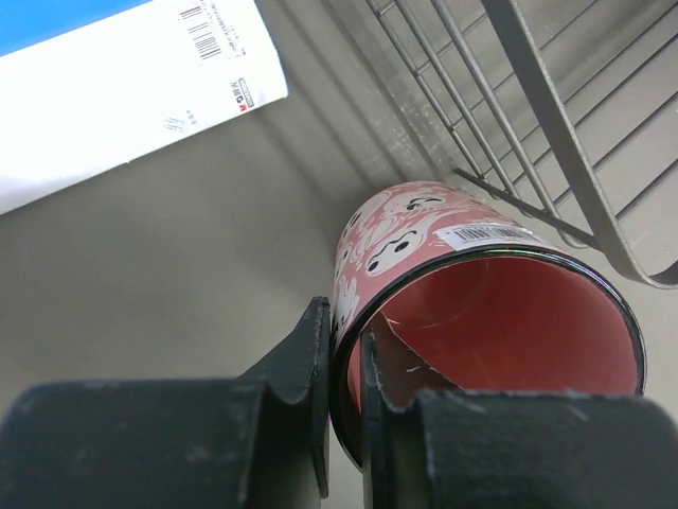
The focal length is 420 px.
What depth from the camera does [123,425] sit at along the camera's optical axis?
0.032 meters

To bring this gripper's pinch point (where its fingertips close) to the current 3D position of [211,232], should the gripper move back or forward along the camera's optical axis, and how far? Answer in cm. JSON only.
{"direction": "forward", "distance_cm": 5.1}

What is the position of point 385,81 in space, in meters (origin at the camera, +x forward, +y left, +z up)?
(0.206, -0.020, 0.087)

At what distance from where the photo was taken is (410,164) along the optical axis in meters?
0.219

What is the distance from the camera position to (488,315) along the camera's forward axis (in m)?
0.173

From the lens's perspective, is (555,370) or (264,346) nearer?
(555,370)

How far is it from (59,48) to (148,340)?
0.131 metres

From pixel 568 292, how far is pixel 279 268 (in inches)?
5.25

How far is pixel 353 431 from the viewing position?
4.60 inches

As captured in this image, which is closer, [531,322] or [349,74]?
[531,322]

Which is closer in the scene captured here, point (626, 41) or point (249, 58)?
point (249, 58)

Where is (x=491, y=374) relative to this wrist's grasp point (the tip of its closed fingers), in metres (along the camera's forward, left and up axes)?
(0.006, -0.054, -0.026)

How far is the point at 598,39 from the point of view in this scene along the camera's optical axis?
0.232 m

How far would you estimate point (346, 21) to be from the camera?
19.4 centimetres

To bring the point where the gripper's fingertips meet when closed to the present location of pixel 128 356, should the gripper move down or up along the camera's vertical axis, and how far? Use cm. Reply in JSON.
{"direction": "down", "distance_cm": 3.1}

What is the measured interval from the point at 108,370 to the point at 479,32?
0.833 feet

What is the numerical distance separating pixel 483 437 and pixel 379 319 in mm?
88

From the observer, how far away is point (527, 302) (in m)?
0.155

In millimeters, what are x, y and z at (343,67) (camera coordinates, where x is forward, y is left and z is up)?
(199, 0, 90)

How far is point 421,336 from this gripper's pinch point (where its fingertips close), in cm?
5.0

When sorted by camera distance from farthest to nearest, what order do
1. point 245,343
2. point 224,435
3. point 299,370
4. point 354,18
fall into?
point 245,343, point 354,18, point 299,370, point 224,435

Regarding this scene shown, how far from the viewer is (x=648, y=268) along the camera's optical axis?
284mm

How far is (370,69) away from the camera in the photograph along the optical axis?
0.664 feet

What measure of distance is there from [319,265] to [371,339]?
0.118m

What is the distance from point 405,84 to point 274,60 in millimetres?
69

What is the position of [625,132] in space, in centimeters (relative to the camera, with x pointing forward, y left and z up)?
(25.2, -17.3, 7.6)

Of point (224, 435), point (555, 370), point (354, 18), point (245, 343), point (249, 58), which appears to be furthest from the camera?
point (245, 343)
